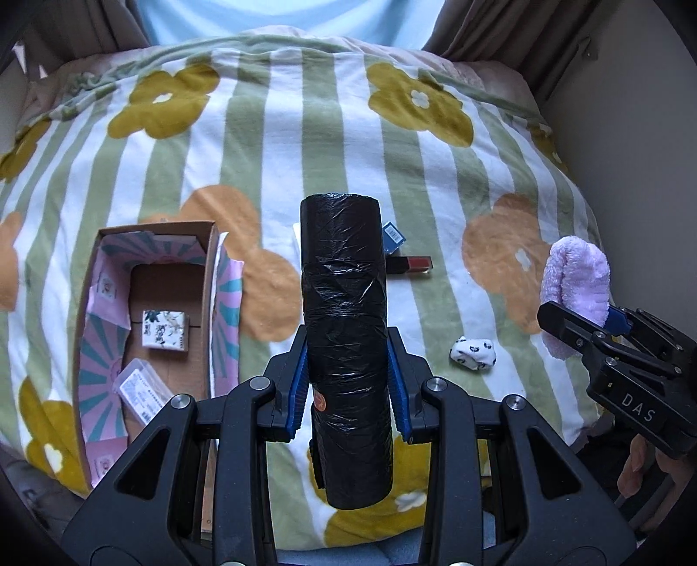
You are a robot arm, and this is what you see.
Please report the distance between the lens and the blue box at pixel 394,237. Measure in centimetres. roughly 38 cm
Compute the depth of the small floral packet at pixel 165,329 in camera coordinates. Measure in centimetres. roughly 26 cm
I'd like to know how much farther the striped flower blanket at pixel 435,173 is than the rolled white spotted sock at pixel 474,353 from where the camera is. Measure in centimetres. roughly 12 cm
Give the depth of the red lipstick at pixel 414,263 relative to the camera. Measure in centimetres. roughly 39 cm
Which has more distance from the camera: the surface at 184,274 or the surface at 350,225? the surface at 184,274
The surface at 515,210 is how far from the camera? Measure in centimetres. roughly 47 cm
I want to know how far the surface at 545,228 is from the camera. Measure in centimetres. roughly 48 cm
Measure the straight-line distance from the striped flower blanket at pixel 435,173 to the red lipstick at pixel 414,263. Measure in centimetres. roughly 18 cm
